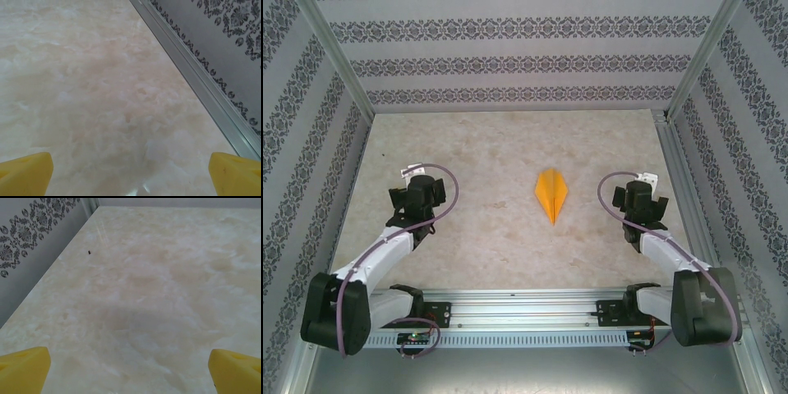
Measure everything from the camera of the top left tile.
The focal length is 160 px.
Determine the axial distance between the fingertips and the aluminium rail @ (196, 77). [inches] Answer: ~7.7 in
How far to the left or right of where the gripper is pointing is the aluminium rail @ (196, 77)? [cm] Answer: 11.3 cm right
